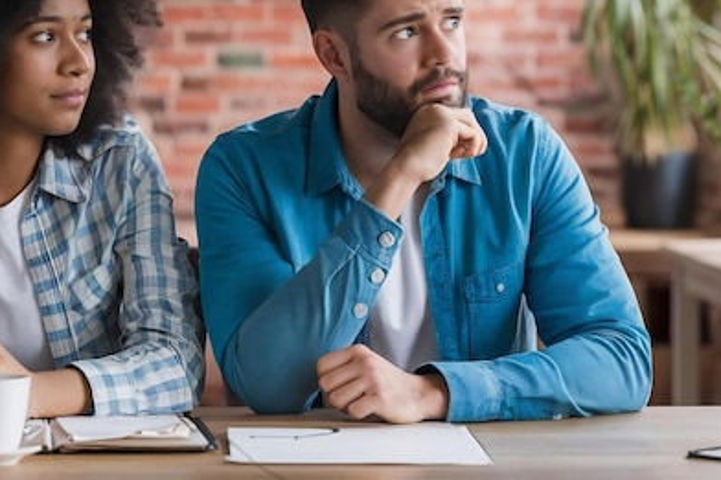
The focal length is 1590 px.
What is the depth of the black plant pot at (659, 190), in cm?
465.2
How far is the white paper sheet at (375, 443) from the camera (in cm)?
163.2
